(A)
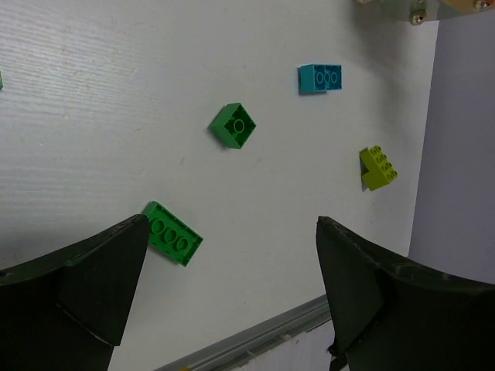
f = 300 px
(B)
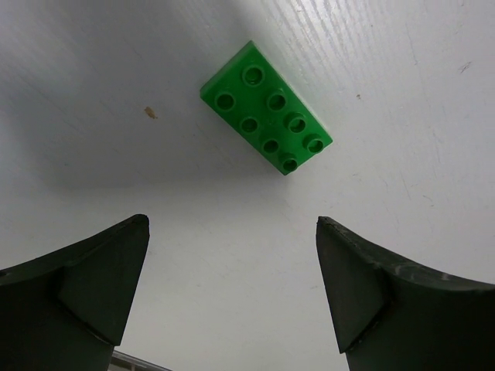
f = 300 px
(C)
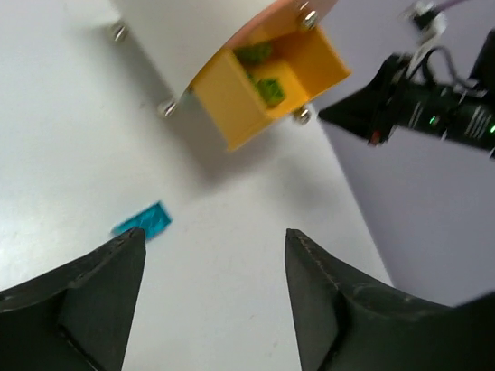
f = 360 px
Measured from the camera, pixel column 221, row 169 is 21 inches away.
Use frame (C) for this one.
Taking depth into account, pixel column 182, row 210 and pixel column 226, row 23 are 9 inches apart.
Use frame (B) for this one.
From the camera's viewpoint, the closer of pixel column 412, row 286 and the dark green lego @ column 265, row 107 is pixel column 412, row 286.
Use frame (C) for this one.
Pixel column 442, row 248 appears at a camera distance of 27 inches.
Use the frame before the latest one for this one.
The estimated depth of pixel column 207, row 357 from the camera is 13 inches.
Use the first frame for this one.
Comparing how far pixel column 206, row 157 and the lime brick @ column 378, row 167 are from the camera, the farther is the lime brick @ column 378, row 167.
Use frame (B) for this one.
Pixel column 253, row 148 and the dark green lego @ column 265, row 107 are 1 inch apart.
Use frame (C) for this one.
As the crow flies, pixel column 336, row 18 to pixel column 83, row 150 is 23 inches.
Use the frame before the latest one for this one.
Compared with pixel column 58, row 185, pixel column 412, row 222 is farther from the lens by 2 inches.
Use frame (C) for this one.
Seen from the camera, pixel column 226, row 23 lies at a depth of 14 inches.
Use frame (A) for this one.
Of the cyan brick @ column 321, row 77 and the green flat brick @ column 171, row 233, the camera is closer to the green flat brick.
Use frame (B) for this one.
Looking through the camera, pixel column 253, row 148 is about 6 inches away.
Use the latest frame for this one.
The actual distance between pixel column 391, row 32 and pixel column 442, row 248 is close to 16 inches.
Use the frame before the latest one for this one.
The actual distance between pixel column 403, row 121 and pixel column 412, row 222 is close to 4 inches.
